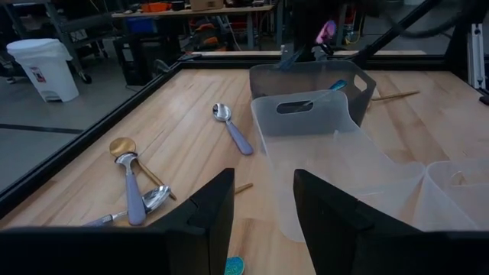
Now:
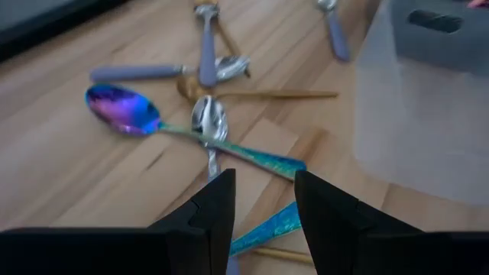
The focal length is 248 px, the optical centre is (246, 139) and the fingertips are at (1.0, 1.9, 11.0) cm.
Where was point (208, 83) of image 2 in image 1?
[137, 222]
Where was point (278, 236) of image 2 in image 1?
out of view
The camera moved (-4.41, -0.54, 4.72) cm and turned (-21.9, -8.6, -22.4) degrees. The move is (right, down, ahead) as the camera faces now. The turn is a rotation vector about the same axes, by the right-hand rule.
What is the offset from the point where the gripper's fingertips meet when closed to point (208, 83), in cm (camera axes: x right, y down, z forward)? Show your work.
In image 1: (137, 222)
Lens distortion: small
Corrected for the turn = (137, 222) rotated by (21.9, 8.6, 22.4) degrees = (177, 88)
Disparity in x = 177 - 208 = -31 px
Pixels from centre = 177 - 246 = -69 px
Depth = (focal length * move right - pixels from centre * move ahead) / disparity = (248 * (-4.41) - (-69) * 4.72) / (-31) = (-1093.68 - (-325.68)) / (-31) = -768 / (-31) = 24.8 cm
Right of the camera = (x - centre x) * depth / focal length = (208 - 246) * 24.8 / 248 = -3.8 cm
Down from the camera = (y - centre y) * depth / focal length = (83 - 139) * 24.8 / 248 = -5.6 cm
Offset = (right, down, depth) - fingertips = (-3.8, -5.6, 24.8) - (1.0, 1.9, 11.0) = (-4.8, -7.5, 13.8) cm
Between the fingers? no
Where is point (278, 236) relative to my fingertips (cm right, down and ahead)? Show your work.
In image 1: out of view, so can't triangulate
Estimated depth ≈ 18.9 cm
Right of the camera = (x - centre x) * depth / focal length = (278 - 246) * 18.9 / 248 = 2.4 cm
Down from the camera = (y - centre y) * depth / focal length = (236 - 139) * 18.9 / 248 = 7.4 cm
Offset = (right, down, depth) - fingertips = (2.4, 7.4, 18.9) - (1.0, 1.9, 11.0) = (1.4, 5.5, 7.9) cm
Between the fingers? no
